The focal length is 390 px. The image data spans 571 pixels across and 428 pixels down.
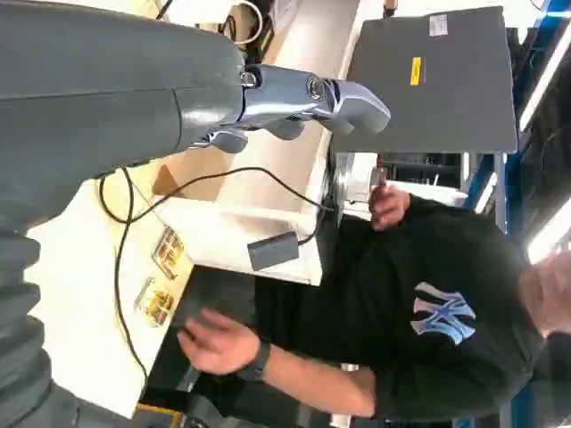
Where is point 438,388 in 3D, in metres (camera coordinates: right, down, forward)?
(0.254, 0.290, 0.633)

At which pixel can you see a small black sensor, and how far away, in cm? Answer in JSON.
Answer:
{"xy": [274, 251], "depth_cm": 50.9}

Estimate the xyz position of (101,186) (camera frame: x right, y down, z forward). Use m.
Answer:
(-0.221, -0.032, 0.464)

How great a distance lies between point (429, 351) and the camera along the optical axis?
0.670 meters

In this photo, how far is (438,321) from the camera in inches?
26.52

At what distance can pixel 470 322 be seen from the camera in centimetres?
66.2

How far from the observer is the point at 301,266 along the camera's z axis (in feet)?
2.000

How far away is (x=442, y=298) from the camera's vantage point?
68.8cm

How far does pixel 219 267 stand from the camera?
69.7 centimetres

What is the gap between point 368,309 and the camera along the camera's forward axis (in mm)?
723

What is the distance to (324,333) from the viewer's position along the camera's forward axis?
745 millimetres
